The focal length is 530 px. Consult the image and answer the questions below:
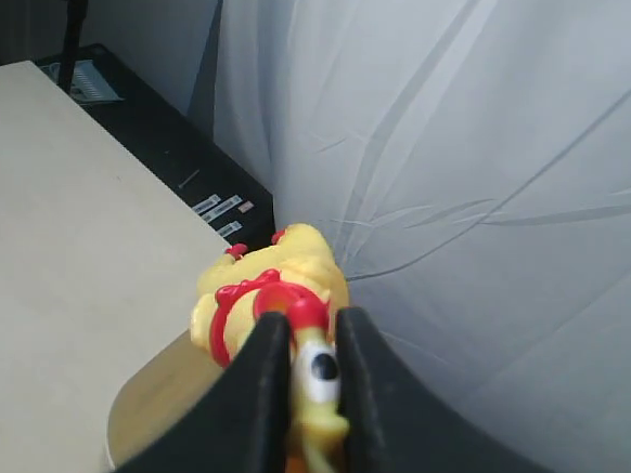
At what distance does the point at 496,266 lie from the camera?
24.04 inches

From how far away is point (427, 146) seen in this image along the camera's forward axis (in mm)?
596

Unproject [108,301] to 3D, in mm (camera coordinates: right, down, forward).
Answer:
(-216, 68, 564)

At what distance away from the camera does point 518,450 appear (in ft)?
2.32

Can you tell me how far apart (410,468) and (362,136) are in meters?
0.60

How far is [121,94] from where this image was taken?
3.097ft

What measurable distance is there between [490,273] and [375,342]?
551mm

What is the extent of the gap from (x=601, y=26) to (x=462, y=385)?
0.46 metres

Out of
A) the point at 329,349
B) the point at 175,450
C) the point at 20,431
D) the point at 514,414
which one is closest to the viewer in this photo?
the point at 175,450

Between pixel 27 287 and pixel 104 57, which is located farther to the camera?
pixel 104 57

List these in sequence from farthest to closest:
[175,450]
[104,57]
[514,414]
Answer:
[104,57] → [514,414] → [175,450]

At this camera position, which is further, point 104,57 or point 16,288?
point 104,57

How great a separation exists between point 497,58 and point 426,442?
1.678ft

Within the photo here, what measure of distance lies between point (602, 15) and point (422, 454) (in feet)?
1.61

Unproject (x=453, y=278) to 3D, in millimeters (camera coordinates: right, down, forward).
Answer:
(166, 50, 651)

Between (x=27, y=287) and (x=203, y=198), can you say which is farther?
(x=203, y=198)

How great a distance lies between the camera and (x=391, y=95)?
600mm

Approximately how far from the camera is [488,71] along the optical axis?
52.4 centimetres

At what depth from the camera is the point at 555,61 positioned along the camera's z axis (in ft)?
1.58

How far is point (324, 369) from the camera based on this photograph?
99 millimetres

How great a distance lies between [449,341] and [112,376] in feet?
1.33

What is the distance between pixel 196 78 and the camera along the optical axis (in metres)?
0.94

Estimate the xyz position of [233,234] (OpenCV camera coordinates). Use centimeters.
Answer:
(-13.4, -0.4, 87.0)
